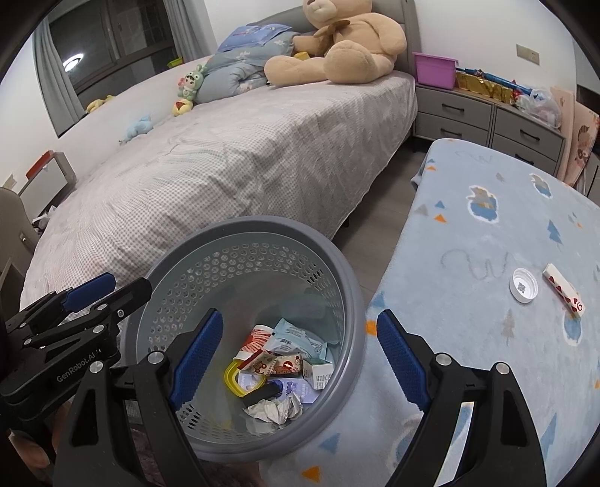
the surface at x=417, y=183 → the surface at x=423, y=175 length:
22.8 centimeters.
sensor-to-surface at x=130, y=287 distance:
12.4 centimeters.
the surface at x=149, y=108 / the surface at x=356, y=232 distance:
165.2 centimeters.
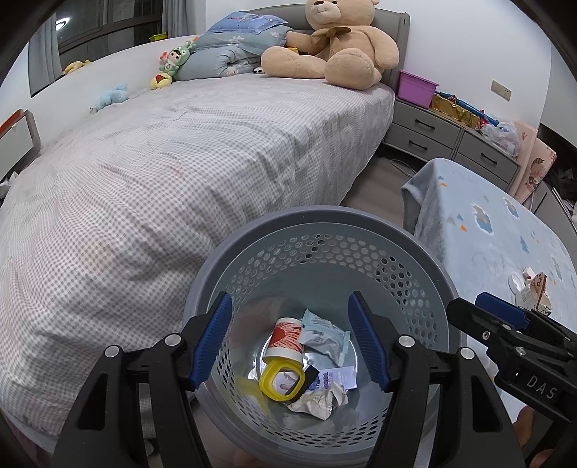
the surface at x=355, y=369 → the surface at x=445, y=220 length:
29.9 centimeters.
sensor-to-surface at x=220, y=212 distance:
27.4 centimeters.
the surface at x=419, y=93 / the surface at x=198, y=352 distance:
147.3 centimeters.
